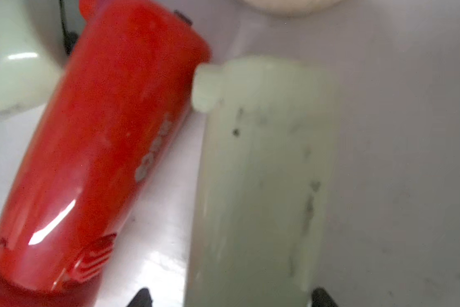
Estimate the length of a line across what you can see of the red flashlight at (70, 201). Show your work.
Actual size ≈ 3.2 cm
Edges: (16, 176), (121, 225)
Size in the image = √((121 - 16)² + (225 - 176)²) = 116 px
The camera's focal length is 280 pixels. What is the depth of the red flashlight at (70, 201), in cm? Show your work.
Depth = focal length · actual size / size in the image = 280 · 3.2 / 116 = 7.7 cm
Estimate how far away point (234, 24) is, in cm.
9.5
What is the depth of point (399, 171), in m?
0.088
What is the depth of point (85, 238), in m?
0.081
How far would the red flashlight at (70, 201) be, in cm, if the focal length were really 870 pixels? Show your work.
Depth = focal length · actual size / size in the image = 870 · 3.2 / 116 = 24.0 cm
